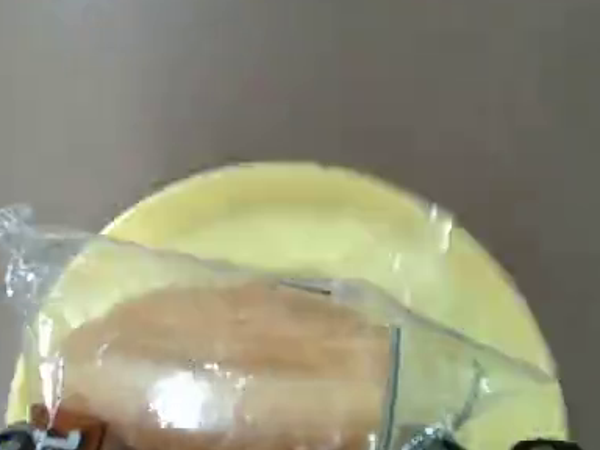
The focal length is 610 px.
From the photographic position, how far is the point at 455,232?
209mm

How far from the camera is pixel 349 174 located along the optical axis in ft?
0.68

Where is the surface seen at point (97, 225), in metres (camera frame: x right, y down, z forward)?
(-0.079, 0.000, 0.232)

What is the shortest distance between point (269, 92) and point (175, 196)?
0.183 feet

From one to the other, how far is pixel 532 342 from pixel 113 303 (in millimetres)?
136

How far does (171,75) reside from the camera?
23.4 centimetres

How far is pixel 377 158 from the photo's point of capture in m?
0.23

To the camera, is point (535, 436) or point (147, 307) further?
point (535, 436)

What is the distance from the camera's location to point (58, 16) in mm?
238

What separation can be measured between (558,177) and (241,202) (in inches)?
4.56

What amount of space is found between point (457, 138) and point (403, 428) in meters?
0.14

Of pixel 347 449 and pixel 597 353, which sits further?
pixel 597 353

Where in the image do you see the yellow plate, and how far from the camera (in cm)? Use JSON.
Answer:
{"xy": [296, 216], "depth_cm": 22.0}

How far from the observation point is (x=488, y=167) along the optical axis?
0.743 feet

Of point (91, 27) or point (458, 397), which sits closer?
point (458, 397)

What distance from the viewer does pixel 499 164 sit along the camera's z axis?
0.23 m

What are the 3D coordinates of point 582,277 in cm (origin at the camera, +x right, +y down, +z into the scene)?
(10.0, 1.8, 22.3)

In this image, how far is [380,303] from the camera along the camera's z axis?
0.680 ft
